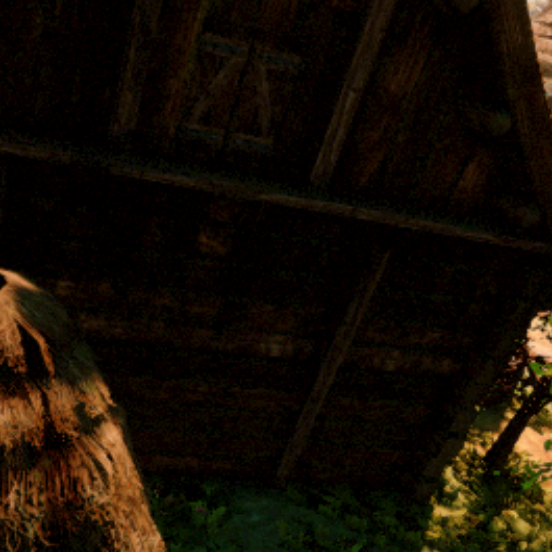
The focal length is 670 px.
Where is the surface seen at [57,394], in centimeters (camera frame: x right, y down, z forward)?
(-117, 64, 337)

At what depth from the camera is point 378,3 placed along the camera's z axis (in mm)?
6665

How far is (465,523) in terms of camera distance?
918 centimetres

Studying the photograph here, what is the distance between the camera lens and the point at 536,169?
7.50 meters

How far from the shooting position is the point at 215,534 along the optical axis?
279 inches

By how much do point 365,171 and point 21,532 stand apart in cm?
545

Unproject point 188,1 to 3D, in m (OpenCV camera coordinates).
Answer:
(-0.82, -2.30, 6.18)

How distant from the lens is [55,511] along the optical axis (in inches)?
125

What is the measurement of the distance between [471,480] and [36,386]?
27.7 ft

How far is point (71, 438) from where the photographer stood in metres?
3.42

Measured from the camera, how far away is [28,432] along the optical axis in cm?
316

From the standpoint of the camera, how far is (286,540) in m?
7.56

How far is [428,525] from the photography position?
8.83 meters

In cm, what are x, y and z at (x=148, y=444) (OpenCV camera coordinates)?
(-153, 204, 767)

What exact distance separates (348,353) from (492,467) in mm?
3842

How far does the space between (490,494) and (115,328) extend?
6310 millimetres
